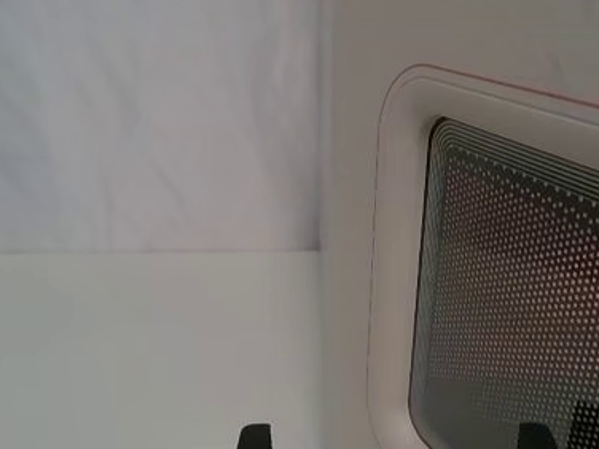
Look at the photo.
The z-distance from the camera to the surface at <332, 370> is 29 centimeters.
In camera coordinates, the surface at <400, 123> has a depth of 23 centimeters.
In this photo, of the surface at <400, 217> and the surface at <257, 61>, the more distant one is the surface at <257, 61>.
